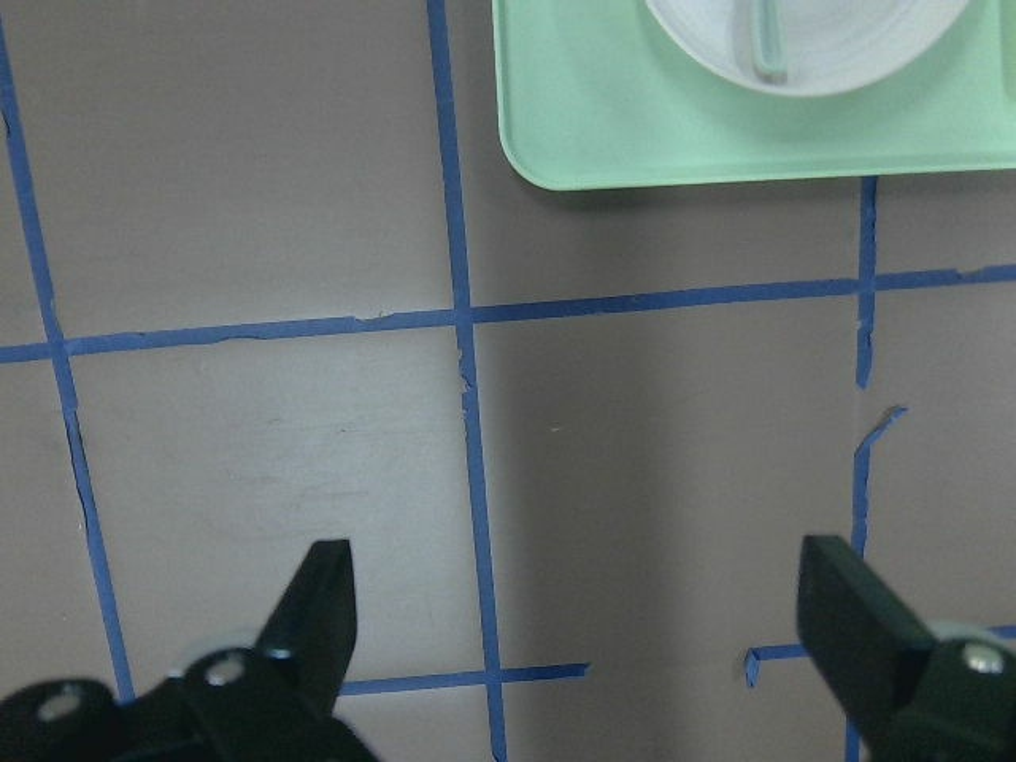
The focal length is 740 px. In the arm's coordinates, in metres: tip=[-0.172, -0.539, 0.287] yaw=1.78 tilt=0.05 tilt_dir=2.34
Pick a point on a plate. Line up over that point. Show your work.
Plate: at (802, 48)
Going straight down, the gripper lands at: (530, 357)
Offset right in the picture ~ 0.153 m
Offset up in the picture ~ 0.171 m
Picture right, in the arm's axes = (cos(yaw), sin(yaw)) = (cos(1.78), sin(1.78)) = (-0.208, 0.978)
Picture up, in the arm's axes = (-sin(yaw), cos(yaw)) = (-0.978, -0.208)
Move = offset right * picture right + offset up * picture up = 0.153 * (-0.208, 0.978) + 0.171 * (-0.978, -0.208) = (-0.199, 0.114) m
Goal = tip + move = (-0.172, -0.539) + (-0.199, 0.114) = (-0.371, -0.425) m
Distance to move = sqrt((-0.199)**2 + 0.114**2) = 0.229 m
Lined up already (within 0.02 m)? 0.229 >= 0.02, so no
